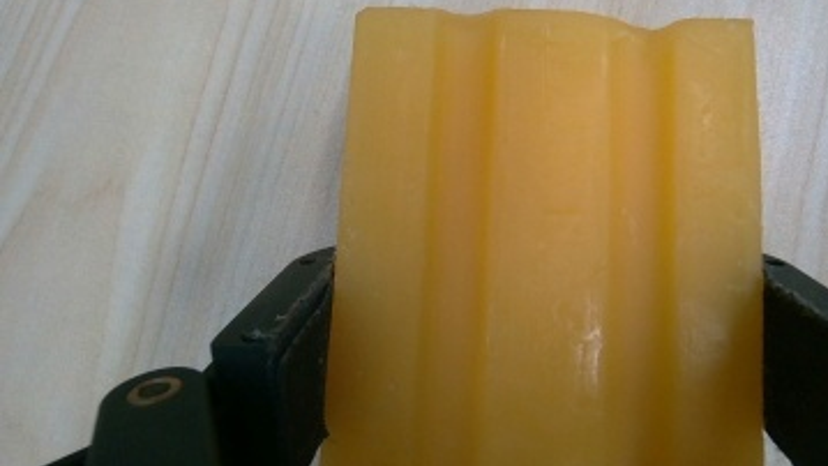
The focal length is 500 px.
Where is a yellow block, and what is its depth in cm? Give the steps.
Pixel: (545, 381)
Opposite edges: (337, 265), (759, 265)
Apparent span = 759 - 337 = 422 px
Real span ≈ 6.6 cm
Distance from the camera = focal length × real span / apparent span = 500 × 6.6 / 422 = 7.8 cm
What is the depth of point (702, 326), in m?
0.076
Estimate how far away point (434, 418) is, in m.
0.074
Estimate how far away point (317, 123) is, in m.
0.119
